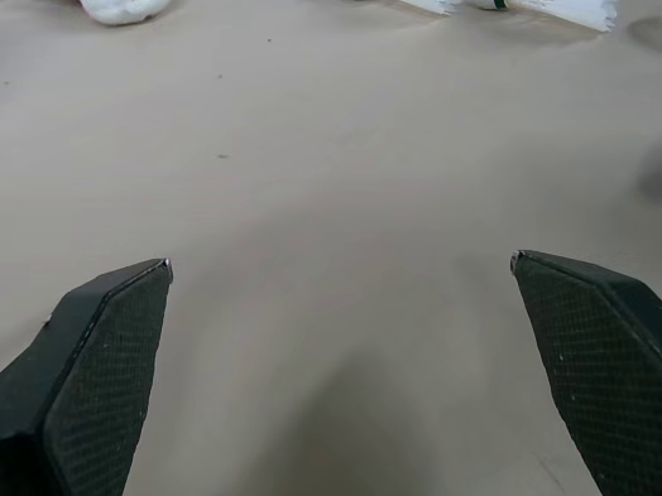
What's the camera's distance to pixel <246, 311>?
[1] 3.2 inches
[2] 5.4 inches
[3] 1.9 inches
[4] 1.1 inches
[2]
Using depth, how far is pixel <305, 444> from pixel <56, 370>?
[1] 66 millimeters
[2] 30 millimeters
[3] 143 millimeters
[1]
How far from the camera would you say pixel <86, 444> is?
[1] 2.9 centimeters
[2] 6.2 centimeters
[2]
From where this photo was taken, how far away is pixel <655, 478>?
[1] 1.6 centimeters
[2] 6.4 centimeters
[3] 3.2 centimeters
[2]
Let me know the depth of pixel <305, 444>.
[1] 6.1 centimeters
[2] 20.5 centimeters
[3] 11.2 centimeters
[3]
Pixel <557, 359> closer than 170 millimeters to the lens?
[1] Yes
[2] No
[1]
